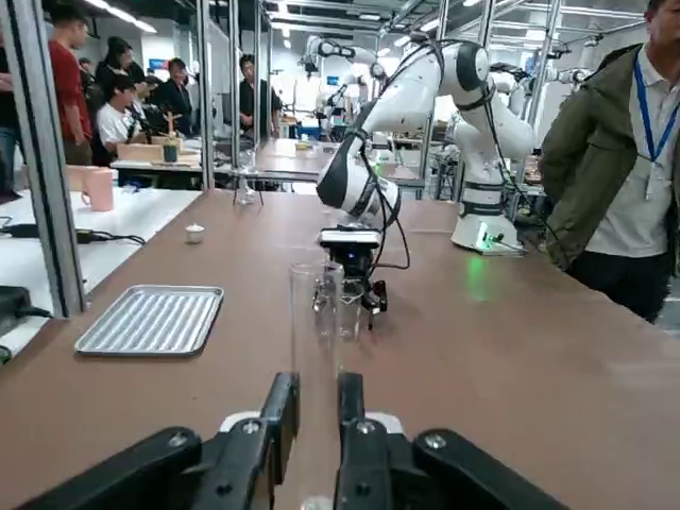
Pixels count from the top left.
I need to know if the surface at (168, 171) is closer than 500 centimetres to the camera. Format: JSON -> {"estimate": true}
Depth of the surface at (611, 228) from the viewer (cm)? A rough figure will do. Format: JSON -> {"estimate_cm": 115}
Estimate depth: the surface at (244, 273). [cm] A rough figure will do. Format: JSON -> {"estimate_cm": 99}
